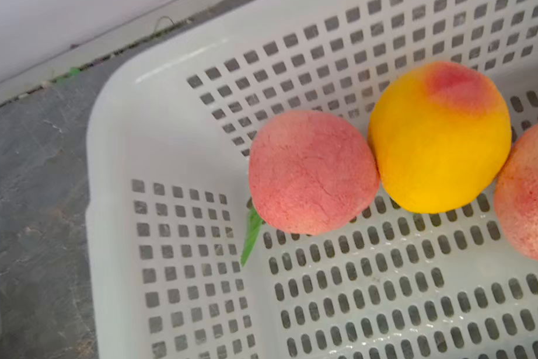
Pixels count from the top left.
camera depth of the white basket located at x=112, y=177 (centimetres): 18.4
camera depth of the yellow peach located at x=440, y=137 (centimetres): 18.1
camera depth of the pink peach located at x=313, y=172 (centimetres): 19.1
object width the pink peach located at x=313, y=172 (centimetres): 6.9
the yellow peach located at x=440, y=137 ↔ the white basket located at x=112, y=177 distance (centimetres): 15.3
